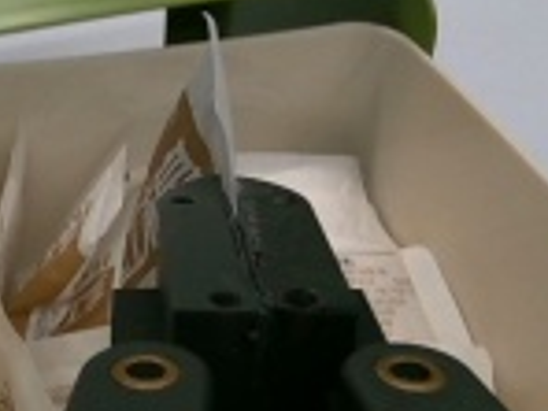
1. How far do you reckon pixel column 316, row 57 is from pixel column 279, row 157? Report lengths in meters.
0.029m.
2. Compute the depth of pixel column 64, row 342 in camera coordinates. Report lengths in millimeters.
184mm.
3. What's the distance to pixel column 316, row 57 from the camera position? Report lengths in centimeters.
22.7cm.
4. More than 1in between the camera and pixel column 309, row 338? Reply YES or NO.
YES.
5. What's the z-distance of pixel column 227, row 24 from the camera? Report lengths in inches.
8.5in.
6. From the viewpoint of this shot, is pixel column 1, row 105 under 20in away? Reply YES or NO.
YES.
